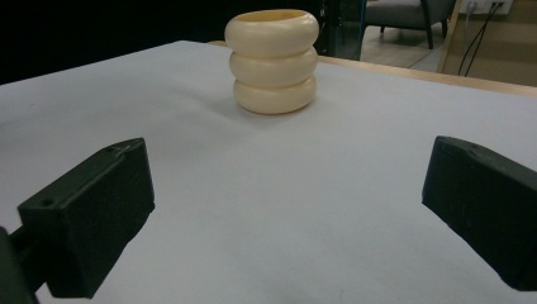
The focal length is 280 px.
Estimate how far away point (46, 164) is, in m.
0.265
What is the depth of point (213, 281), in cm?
15.4
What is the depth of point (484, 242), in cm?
7.1
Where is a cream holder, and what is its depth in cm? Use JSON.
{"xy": [271, 36], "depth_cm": 26.7}
